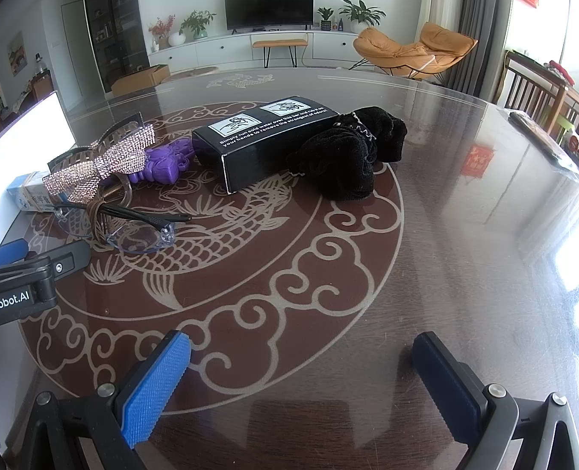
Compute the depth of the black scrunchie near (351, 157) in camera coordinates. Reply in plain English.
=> It's about 16.9 centimetres away.
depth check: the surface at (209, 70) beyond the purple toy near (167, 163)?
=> yep
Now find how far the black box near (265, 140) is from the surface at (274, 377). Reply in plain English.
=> It comes to 15.6 centimetres.
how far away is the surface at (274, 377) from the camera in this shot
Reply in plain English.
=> That's 11.2 centimetres.
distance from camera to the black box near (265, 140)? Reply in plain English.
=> Roughly 18.5 centimetres.
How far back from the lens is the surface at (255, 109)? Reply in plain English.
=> Roughly 21.9 centimetres from the viewpoint.
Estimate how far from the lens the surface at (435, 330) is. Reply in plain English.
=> I'd estimate 12.3 centimetres.
